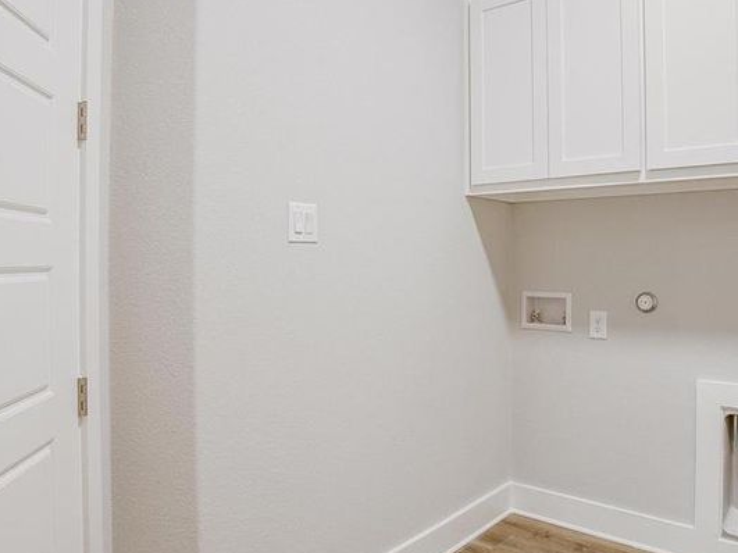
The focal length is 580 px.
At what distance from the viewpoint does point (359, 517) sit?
2149 mm

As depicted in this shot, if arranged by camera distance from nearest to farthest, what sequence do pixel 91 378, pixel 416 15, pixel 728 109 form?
pixel 91 378 → pixel 728 109 → pixel 416 15

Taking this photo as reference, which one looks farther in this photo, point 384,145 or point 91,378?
point 384,145

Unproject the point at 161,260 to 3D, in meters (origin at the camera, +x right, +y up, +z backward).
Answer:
(-0.57, 0.04, -1.61)

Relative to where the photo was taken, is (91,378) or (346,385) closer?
(91,378)

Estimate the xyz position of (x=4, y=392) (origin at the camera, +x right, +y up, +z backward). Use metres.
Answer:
(-0.72, -0.23, -1.16)

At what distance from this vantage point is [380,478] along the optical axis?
2238 millimetres

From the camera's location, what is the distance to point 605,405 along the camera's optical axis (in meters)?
2.70

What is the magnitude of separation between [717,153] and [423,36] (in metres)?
1.23

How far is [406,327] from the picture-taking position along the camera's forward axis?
7.73 ft

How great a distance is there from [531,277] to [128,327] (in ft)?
6.54

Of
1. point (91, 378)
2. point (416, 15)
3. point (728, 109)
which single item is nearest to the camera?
point (91, 378)

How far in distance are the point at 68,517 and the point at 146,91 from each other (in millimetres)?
1112

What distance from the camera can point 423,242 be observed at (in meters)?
2.43

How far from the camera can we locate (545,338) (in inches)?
113

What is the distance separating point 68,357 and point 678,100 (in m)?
2.15

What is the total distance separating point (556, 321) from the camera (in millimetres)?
2866

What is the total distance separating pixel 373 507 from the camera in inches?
86.9

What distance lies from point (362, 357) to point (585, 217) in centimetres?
134

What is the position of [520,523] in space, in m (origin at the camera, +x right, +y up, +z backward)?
(0.74, -1.20, -2.84)

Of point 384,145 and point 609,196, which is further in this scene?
point 609,196

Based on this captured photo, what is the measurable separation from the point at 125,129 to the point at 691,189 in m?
2.11

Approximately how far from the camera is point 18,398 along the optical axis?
1.22 metres
